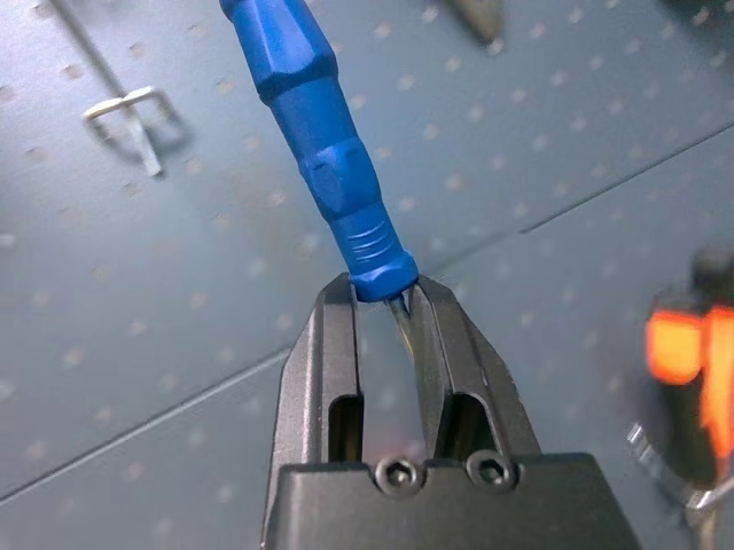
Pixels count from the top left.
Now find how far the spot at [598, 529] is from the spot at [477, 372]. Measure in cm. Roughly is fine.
Around 4 cm.
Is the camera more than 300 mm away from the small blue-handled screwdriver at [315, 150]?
no
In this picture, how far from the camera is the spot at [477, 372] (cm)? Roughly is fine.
Roughly 9 cm from the viewpoint.
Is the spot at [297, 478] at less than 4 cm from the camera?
no
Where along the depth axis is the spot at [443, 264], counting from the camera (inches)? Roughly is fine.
About 8 in from the camera.
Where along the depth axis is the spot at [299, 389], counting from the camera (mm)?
The spot at [299, 389] sits about 87 mm away.
